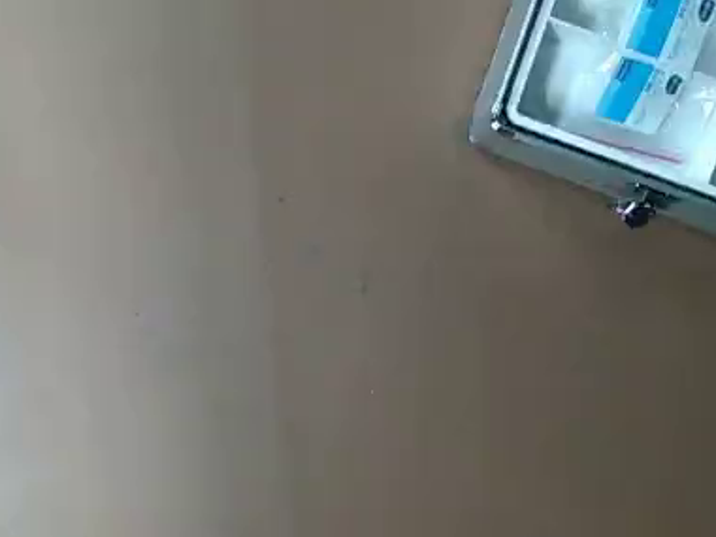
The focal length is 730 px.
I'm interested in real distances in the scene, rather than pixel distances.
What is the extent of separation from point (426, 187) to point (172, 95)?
0.220 m

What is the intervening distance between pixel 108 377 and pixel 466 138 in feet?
1.184

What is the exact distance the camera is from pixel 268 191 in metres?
0.604

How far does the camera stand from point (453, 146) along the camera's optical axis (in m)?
0.600

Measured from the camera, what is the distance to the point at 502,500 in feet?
2.042

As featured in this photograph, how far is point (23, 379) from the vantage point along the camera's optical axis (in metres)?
0.617

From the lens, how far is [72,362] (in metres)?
0.615

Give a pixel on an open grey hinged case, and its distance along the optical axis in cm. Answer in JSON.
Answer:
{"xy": [703, 83], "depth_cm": 49.5}

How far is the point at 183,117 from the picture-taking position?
0.599m

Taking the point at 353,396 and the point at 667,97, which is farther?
the point at 353,396

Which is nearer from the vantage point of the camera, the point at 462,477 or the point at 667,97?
the point at 667,97

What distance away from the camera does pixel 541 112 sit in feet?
1.689

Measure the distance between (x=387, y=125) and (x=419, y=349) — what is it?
18.7 centimetres

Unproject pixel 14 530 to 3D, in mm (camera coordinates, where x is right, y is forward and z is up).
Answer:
(-302, 627, -230)

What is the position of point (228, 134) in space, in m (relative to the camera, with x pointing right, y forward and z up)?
(-0.105, 0.600, 0.109)

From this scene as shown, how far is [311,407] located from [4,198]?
30.9 cm

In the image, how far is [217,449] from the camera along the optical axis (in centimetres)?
62.0
